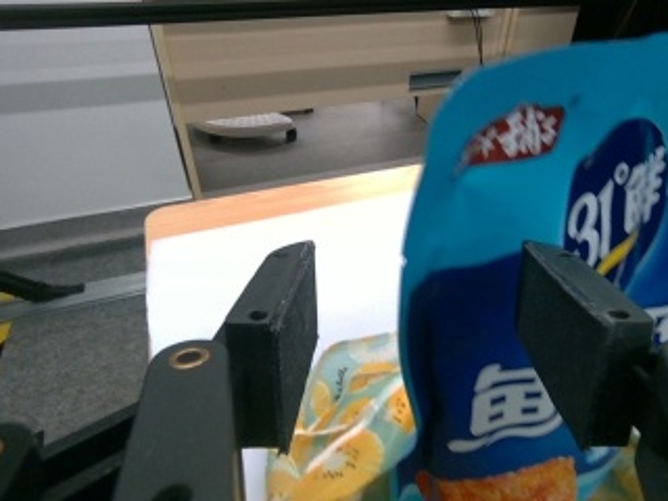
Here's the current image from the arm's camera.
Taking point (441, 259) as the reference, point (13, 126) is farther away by 114 cm.
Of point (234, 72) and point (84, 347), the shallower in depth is point (84, 347).
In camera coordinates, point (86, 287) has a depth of 132 cm.
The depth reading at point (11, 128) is 128 cm.
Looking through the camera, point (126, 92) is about 132 cm away.
